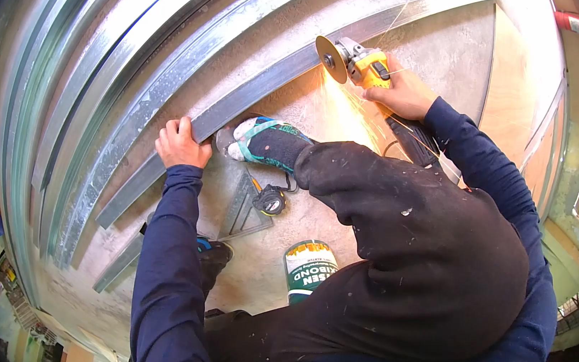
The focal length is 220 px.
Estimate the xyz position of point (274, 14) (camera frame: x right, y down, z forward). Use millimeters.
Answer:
(-33, -344, 362)

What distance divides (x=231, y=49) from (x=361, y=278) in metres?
0.463

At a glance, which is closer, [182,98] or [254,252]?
[182,98]

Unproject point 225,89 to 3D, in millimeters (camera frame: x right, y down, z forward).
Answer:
(-138, -196, 431)

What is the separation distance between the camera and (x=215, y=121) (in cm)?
41.3

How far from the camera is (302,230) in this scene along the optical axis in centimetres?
65.0

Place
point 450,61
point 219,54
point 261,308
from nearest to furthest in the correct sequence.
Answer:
1. point 219,54
2. point 450,61
3. point 261,308

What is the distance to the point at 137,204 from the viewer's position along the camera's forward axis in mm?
519

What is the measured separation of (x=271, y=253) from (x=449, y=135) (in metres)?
0.597

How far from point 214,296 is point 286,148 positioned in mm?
674

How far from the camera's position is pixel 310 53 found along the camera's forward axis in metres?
0.375

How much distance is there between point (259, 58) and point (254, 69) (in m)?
0.027

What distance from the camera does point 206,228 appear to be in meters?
0.596

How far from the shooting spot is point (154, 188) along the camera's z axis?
50.9 cm

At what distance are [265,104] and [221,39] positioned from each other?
17.4cm

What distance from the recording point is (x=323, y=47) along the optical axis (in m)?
0.333

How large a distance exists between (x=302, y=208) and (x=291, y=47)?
0.415m

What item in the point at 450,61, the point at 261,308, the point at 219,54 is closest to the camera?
the point at 219,54

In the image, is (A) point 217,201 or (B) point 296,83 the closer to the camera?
(B) point 296,83

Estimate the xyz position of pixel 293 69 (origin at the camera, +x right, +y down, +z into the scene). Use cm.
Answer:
(0.7, -21.4, 38.7)

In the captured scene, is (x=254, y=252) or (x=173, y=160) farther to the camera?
(x=254, y=252)

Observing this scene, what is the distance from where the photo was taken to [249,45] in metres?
0.389

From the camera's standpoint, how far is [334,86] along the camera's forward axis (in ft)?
1.458
